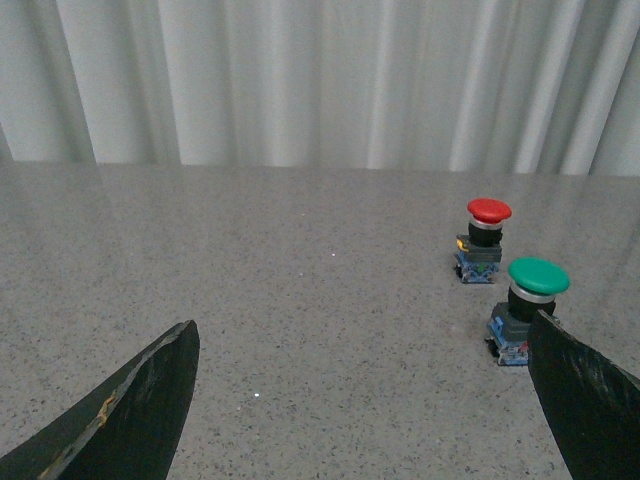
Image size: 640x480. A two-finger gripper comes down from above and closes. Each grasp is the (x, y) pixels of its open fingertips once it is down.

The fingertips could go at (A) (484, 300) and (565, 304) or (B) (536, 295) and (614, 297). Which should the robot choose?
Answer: A

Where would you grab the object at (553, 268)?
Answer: [[489, 307], [565, 306]]

